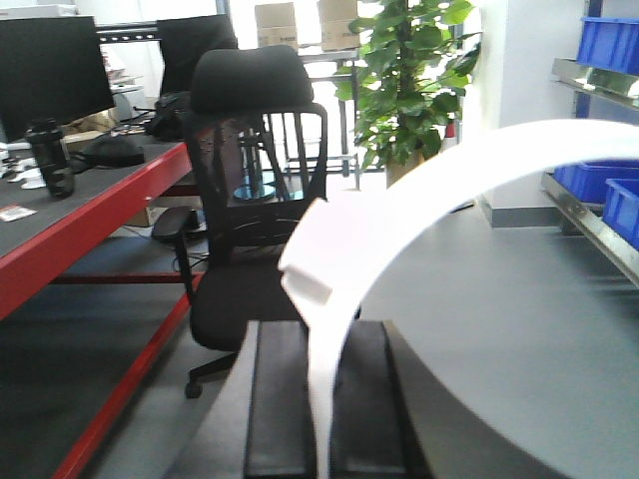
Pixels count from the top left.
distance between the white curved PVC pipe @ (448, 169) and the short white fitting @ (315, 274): 3.3 centimeters
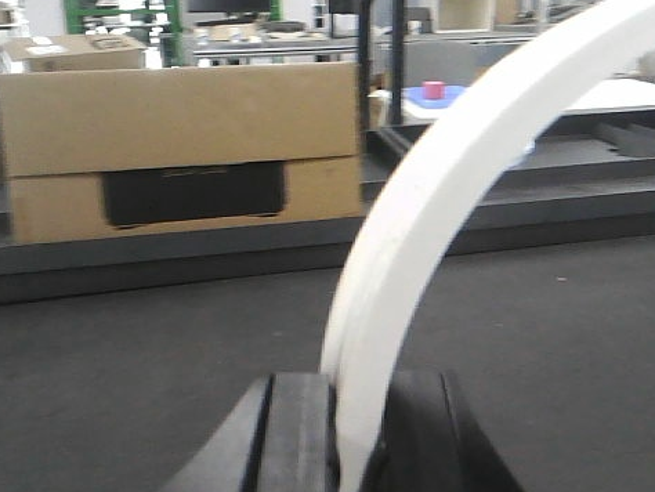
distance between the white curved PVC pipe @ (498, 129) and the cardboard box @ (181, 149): 79.6 centimeters
